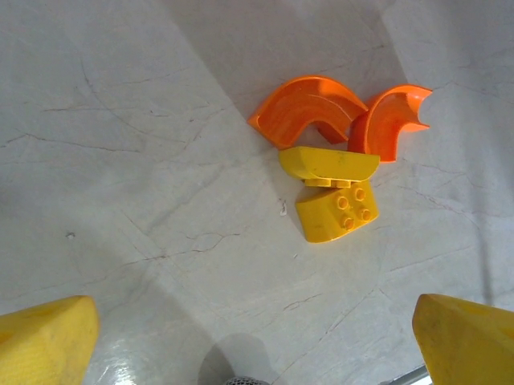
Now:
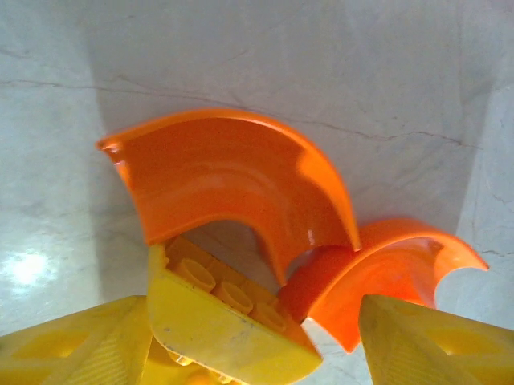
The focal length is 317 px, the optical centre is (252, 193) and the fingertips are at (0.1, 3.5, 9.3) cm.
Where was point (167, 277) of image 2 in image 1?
[304, 148]
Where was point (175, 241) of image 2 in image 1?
[294, 144]
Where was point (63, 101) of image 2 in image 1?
[226, 114]
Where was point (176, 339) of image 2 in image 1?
[320, 171]
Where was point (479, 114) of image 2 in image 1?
[382, 29]
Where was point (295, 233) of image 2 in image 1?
[340, 118]
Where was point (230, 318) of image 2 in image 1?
[335, 153]
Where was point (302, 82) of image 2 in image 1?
[302, 59]
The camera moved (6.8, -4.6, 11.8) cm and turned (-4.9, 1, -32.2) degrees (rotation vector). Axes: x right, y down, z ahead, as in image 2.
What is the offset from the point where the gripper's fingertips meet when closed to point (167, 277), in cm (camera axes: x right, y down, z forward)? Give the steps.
In image 1: (304, 148)
Lens distortion: small
Corrected for the turn = (304, 148) rotated by (4.9, -1, 32.2) degrees = (323, 155)
Shift in x = 323 − 167 = 156 px
Pixels from centre = 323 − 252 = 71 px
Depth = (focal length × move right − pixels from centre × move ahead) / shift = (317 × 6.8 − 71 × 11.8) / 156 = (2155.6 − 837.8) / 156 = 1317.8 / 156 = 8.4 cm
Right of the camera = (x − centre x) × depth / focal length = (167 − 252) × 8.4 / 317 = -2.3 cm
Down from the camera = (y − centre y) × depth / focal length = (277 − 193) × 8.4 / 317 = 2.2 cm
From the fingertips = (right, down, depth) − fingertips = (-2.3, 2.2, 8.4) − (0.1, 3.5, 9.3) = (-2.4, -1.3, -0.9) cm
Between the fingers? maybe
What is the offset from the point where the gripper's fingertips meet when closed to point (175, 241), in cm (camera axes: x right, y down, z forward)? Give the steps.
In image 1: (294, 144)
Lens distortion: small
Corrected for the turn = (294, 144) rotated by (4.9, -1, 32.2) degrees = (316, 146)
Shift in x = 316 − 175 = 141 px
Pixels from centre = 316 − 252 = 64 px
Depth = (focal length × move right − pixels from centre × move ahead) / shift = (317 × 6.8 − 64 × 11.8) / 141 = (2155.6 − 755.2) / 141 = 1400.4 / 141 = 9.9 cm
Right of the camera = (x − centre x) × depth / focal length = (175 − 252) × 9.9 / 317 = -2.4 cm
Down from the camera = (y − centre y) × depth / focal length = (241 − 193) × 9.9 / 317 = 1.5 cm
From the fingertips = (right, down, depth) − fingertips = (-2.4, 1.5, 9.9) − (0.1, 3.5, 9.3) = (-2.5, -2.0, 0.6) cm
Between the fingers? maybe
